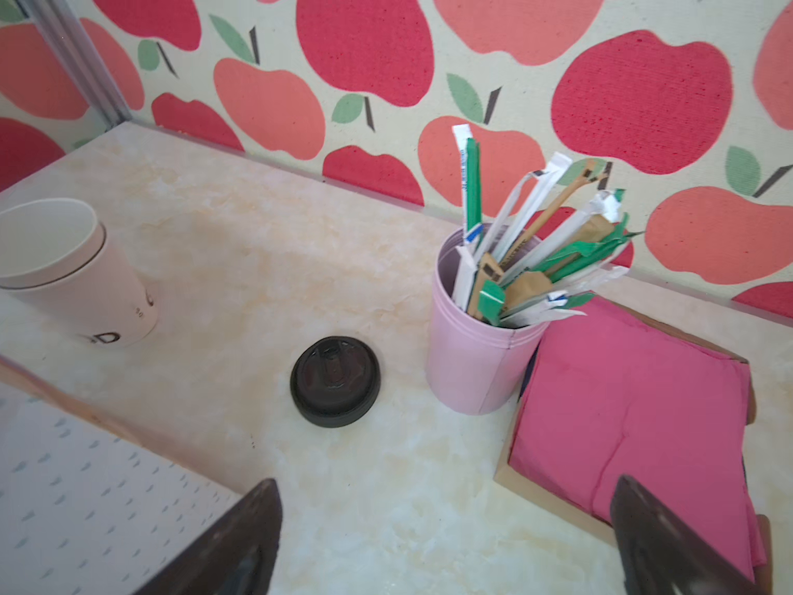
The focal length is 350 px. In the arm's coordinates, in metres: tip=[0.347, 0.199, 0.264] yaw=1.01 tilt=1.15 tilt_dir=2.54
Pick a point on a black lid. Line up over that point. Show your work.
Black lid: pixel (334, 375)
Where the gripper would land: (417, 571)
Error right in the image ≈ -0.093 m
Error up in the image ≈ 0.147 m
Image right, in the arm's axes = (cos(yaw), sin(yaw)) = (cos(1.01), sin(1.01)) = (0.532, 0.847)
Image up, in the arm's axes = (-sin(yaw), cos(yaw)) = (-0.847, 0.532)
Move = error right × image right + error up × image up = -0.093 × (0.532, 0.847) + 0.147 × (-0.847, 0.532) = (-0.174, -0.001) m
New position = tip + move = (0.347, 0.199) + (-0.174, -0.001) = (0.173, 0.198) m
Distance to move = √((-0.174)² + (-0.001)²) = 0.174 m
Already lined up (within 0.02 m)? 0.174 ≥ 0.02, so no
